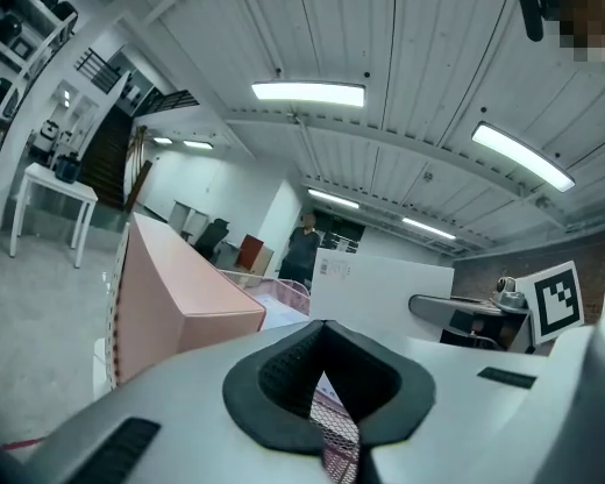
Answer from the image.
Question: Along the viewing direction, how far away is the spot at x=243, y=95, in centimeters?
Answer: In this image, the depth of the spot at x=243, y=95 is roughly 212.9 cm.

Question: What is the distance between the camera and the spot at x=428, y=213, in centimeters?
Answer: The camera sees the spot at x=428, y=213 at a depth of 315.3 cm.

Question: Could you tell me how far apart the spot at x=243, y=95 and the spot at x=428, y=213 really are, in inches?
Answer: The actual distance between the spot at x=243, y=95 and the spot at x=428, y=213 is close to 160.2 in.

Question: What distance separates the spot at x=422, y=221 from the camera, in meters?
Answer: The z-distance from the camera to the spot at x=422, y=221 is 3.235 m.

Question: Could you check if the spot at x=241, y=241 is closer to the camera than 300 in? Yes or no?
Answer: Yes

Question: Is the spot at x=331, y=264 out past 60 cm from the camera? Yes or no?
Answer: No

